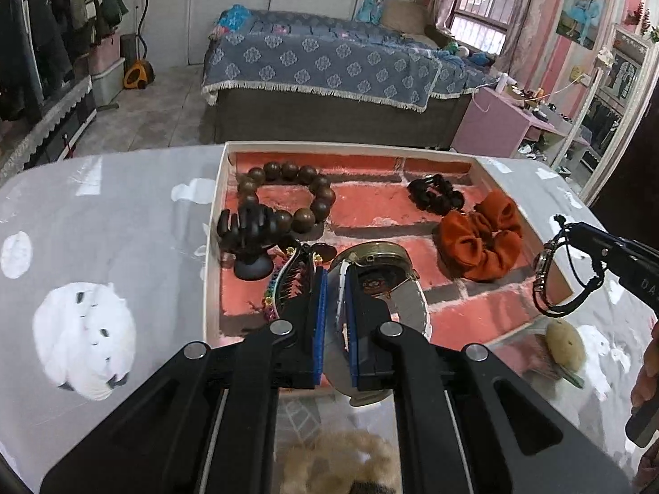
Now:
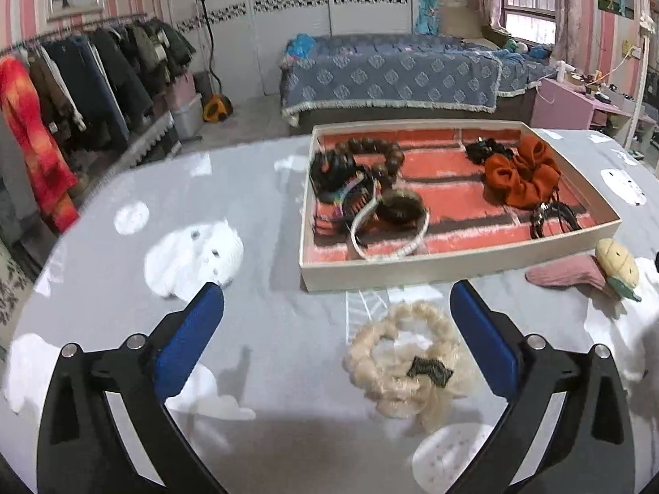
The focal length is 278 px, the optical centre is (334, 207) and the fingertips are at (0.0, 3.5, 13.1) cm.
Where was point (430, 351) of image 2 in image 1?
[369, 468]
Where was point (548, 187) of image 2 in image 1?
[511, 258]
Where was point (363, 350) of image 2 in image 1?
[299, 487]
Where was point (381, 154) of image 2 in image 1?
[305, 185]
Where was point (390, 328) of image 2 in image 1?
[324, 458]
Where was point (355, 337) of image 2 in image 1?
[284, 462]
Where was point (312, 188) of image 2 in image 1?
[217, 246]
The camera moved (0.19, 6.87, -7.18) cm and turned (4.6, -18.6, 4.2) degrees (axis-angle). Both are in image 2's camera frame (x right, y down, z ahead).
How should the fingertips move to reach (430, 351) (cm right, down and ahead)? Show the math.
In image 1: (369, 468)
Lens distortion: too large to triangulate
Estimated depth ≈ 14.4 cm
Right of the camera ≈ 5.8 cm
Down from the camera ≈ 8.7 cm
From the fingertips = (right, down, depth) − fingertips = (5.8, 8.7, 14.4) − (0.0, 3.5, 13.1) = (5.8, 5.2, 1.3) cm
Between the fingers? no
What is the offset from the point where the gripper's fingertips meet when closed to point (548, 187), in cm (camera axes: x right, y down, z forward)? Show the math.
In image 1: (511, 258)
Lens distortion: too large to triangulate
Estimated depth ≈ 23.4 cm
Right of the camera ≈ 23.1 cm
Down from the camera ≈ -2.1 cm
From the fingertips = (right, down, depth) − fingertips = (23.1, -2.1, 23.4) − (0.0, 3.5, 13.1) = (23.1, -5.6, 10.3) cm
Between the fingers? no
